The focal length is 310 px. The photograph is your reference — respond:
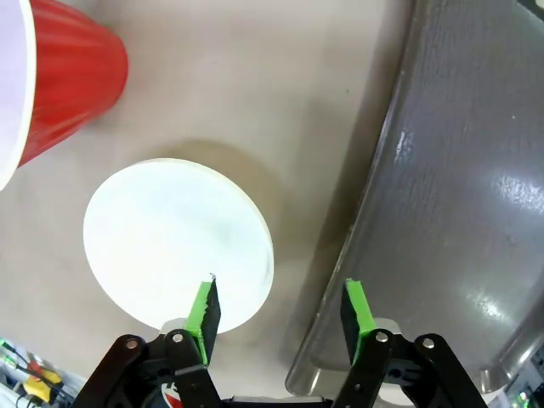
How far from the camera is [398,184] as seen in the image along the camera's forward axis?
0.189 metres

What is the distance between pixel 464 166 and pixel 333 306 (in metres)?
0.142

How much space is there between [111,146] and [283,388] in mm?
272

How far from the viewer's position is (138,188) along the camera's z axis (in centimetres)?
14.4

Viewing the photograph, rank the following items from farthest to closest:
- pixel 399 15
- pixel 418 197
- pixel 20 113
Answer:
pixel 418 197 > pixel 399 15 > pixel 20 113

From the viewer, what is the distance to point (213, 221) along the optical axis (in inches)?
6.10

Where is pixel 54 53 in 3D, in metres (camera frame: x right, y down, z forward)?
(-0.080, -0.057, 0.080)

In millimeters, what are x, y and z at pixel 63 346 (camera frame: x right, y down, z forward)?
(-251, 160, 277)

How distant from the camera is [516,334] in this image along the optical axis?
256mm

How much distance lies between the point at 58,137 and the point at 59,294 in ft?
0.669

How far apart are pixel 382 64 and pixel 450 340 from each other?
256 mm

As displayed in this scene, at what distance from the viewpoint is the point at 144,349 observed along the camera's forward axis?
8.9cm

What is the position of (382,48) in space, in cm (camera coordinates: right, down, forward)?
(6.3, -9.6, 15.8)

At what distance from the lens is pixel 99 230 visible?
0.154m

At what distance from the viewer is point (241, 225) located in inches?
6.05

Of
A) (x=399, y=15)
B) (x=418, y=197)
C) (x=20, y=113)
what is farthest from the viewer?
(x=418, y=197)

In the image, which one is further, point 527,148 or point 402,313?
point 402,313

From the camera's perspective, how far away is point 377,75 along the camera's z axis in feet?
0.541

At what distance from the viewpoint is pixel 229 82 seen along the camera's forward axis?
0.555ft

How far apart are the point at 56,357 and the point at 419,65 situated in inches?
18.77

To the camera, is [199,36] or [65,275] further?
[65,275]

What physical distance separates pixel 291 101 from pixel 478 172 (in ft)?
0.456

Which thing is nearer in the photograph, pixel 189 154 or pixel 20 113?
pixel 20 113
